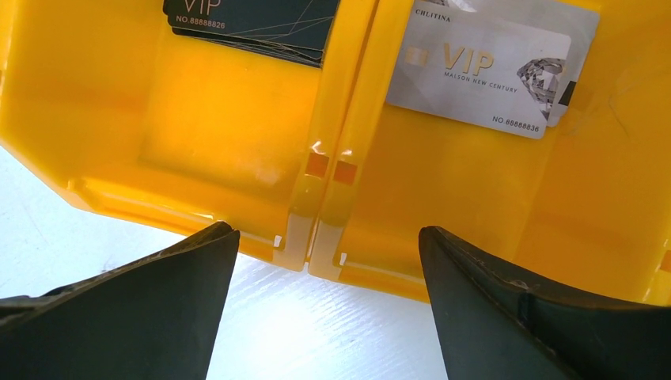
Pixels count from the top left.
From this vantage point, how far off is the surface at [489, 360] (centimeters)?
Roughly 8.4 cm from the viewpoint.
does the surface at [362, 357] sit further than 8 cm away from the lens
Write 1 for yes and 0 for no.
1
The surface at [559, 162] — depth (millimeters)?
Close to 170 mm.
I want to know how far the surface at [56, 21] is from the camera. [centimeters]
Looks like 12.2 cm.
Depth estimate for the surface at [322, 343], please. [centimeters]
It's roughly 20.3 cm from the lens.
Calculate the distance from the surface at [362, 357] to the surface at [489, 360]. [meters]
Just about 0.134 m.
